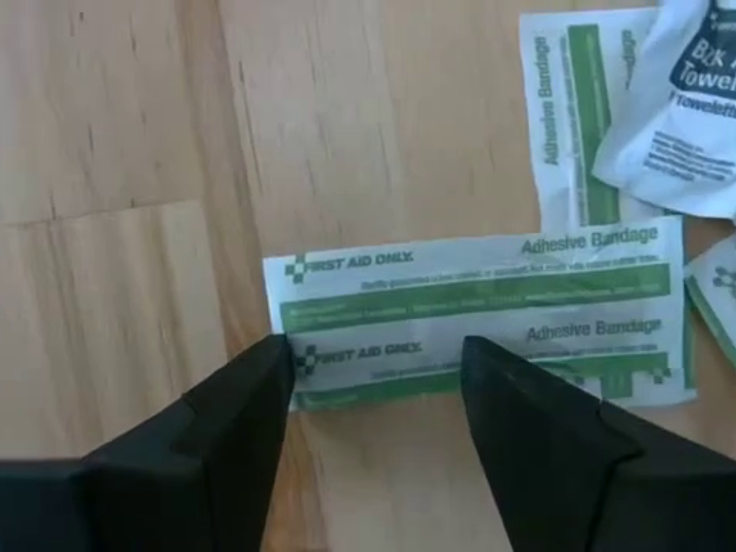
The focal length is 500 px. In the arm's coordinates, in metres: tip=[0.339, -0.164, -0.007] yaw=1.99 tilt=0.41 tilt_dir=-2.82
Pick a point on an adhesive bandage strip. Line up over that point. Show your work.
Adhesive bandage strip: pixel (486, 313)
Going straight down, the gripper lands at: (381, 366)
Gap right in the picture ≈ 0.019 m
Gap up in the picture ≈ 0.012 m
Picture right, in the arm's axes = (cos(yaw), sin(yaw)) = (cos(1.99), sin(1.99)) = (-0.407, 0.913)
Picture up, in the arm's axes = (-sin(yaw), cos(yaw)) = (-0.913, -0.407)
Move = gap right × picture right + gap up × picture up = 0.019 × (-0.407, 0.913) + 0.012 × (-0.913, -0.407) = (-0.019, 0.012) m
Target = tip + move = (0.339, -0.164) + (-0.019, 0.012) = (0.320, -0.152) m
Distance to move = √((-0.019)² + 0.012²) = 0.022 m
Lined up before the move (within 0.02 m)? 0.022 ≥ 0.02, so no
